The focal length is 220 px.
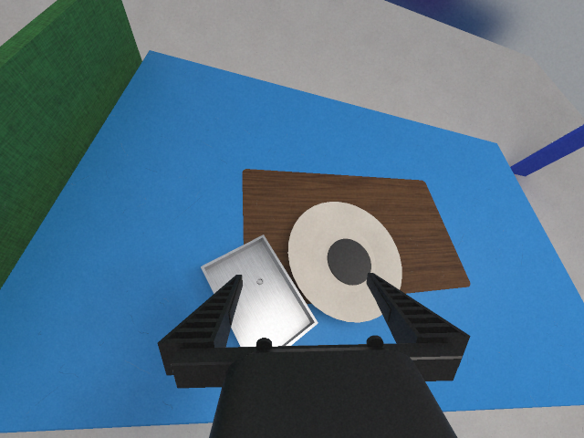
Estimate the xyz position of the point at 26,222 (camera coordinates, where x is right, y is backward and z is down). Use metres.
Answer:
(-0.401, -0.326, 0.005)

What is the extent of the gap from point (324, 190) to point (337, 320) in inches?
10.09

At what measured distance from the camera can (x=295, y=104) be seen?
1.886 feet

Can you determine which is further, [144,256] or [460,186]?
[460,186]

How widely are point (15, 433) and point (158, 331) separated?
95.3 cm

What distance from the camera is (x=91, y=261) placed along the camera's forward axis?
1.016 feet

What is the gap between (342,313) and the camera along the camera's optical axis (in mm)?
348

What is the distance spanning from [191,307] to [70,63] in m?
0.452

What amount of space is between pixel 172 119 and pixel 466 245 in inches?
28.04

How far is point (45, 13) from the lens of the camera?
0.327 metres

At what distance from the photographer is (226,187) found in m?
0.415

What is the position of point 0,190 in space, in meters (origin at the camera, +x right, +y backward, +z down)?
(-0.387, -0.287, -0.038)

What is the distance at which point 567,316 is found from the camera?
48.2cm

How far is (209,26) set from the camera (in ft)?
6.300

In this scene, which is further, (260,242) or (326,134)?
(326,134)

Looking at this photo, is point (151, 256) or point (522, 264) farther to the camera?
point (522, 264)

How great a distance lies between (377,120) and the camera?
2.079 ft

